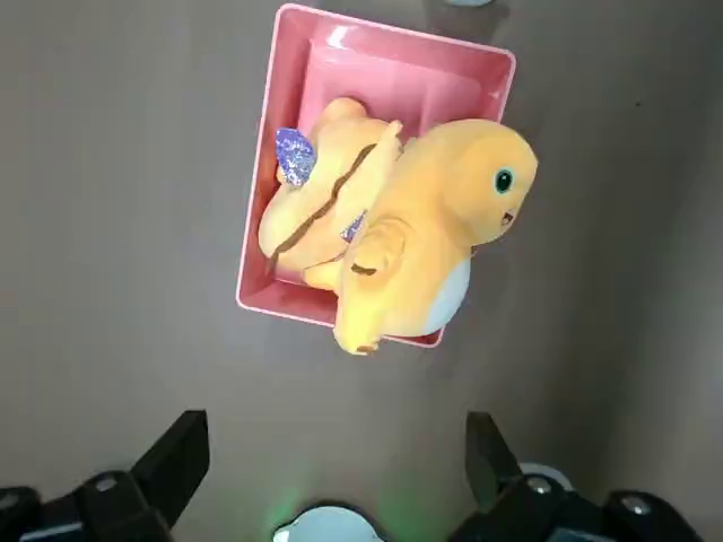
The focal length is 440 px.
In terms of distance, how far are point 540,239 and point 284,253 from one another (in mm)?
330

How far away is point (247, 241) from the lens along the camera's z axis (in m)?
0.49

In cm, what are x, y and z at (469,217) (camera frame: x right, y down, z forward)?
(9.1, -5.2, 37.9)

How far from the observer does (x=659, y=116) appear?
524mm

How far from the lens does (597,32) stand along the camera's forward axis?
507 mm

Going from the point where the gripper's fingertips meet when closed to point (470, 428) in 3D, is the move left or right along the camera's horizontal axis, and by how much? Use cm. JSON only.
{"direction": "right", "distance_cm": 4.1}

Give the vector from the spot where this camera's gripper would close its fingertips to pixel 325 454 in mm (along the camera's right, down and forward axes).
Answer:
(-48, 217, 504)

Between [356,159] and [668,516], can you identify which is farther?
[356,159]

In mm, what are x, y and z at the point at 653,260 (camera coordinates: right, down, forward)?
(377, -22, 565)

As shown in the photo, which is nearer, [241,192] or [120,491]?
[120,491]

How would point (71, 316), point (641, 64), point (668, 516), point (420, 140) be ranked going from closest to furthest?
point (668, 516)
point (420, 140)
point (641, 64)
point (71, 316)

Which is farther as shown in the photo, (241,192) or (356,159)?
(241,192)

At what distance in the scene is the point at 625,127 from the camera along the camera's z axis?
52.9 cm

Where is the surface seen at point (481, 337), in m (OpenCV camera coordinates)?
(0.163, 0.082, 0.602)

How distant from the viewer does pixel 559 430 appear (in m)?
0.63

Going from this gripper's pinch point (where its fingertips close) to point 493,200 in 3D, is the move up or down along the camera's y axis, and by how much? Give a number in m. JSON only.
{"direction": "up", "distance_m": 0.117}

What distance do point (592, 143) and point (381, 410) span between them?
45.2 cm

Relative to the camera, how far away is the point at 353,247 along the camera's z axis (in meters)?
0.40

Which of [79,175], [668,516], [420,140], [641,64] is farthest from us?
[79,175]

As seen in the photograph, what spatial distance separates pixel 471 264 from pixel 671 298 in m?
0.27

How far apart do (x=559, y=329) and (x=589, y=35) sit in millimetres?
364

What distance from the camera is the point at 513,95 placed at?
1.731 ft

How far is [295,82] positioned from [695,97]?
475mm

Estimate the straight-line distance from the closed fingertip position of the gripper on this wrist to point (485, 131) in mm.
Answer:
306

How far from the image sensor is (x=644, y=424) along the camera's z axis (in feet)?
2.03

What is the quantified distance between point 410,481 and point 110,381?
475 mm

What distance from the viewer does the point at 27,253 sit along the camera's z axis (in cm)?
60.5
